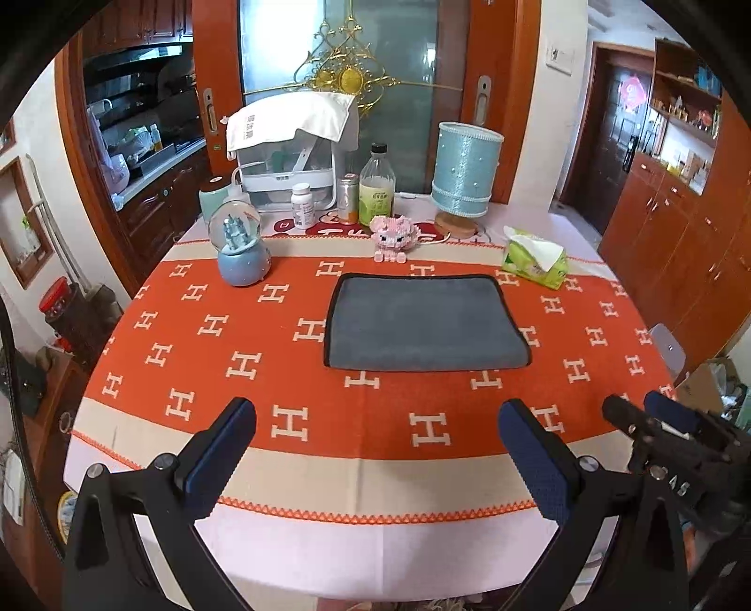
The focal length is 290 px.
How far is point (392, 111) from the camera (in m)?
0.636
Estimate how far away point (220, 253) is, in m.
0.451
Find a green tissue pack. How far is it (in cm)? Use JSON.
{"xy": [535, 259], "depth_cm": 46.8}
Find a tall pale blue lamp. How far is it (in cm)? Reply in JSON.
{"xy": [465, 173], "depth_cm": 49.7}
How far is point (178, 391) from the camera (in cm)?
34.8
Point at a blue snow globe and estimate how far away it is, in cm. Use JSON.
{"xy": [239, 248], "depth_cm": 45.4}
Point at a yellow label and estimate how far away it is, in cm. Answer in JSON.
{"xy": [374, 193], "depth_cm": 53.2}
